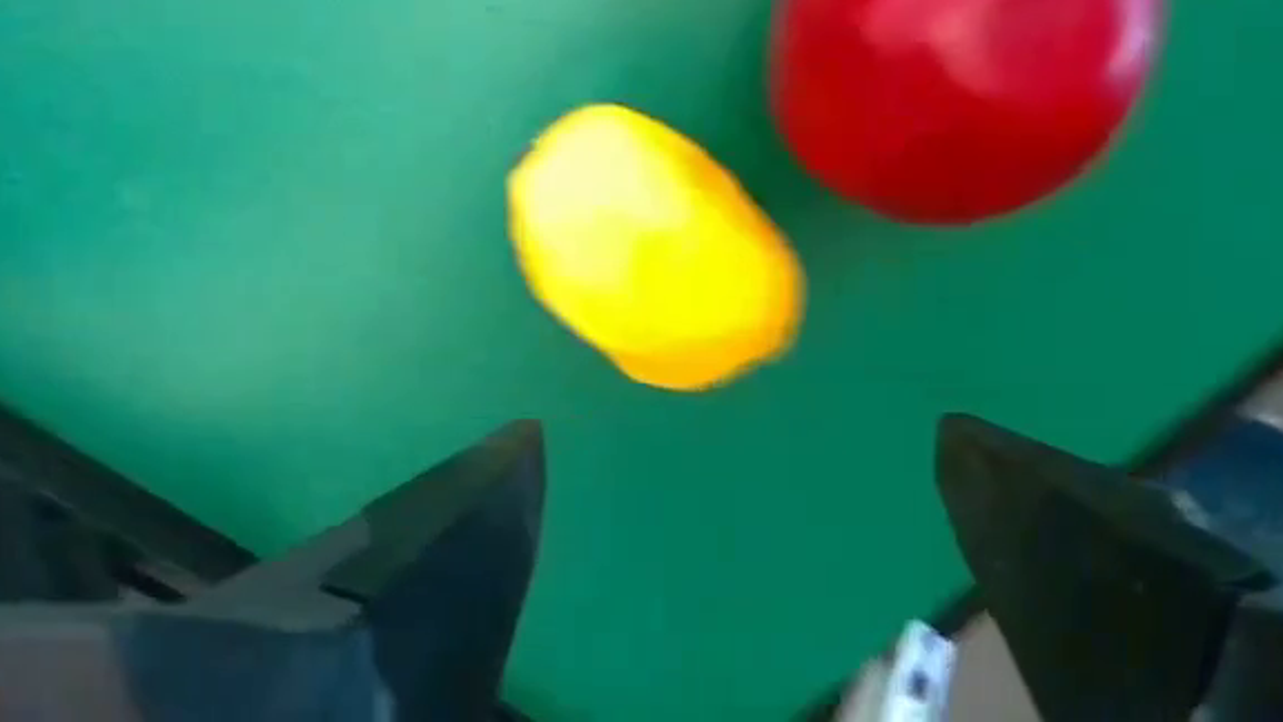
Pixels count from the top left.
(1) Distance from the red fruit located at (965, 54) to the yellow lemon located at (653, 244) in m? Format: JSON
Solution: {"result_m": 0.065}
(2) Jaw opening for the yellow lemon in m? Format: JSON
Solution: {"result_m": 0.048}
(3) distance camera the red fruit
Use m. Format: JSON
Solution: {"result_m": 0.118}
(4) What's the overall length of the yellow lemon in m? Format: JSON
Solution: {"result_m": 0.070}
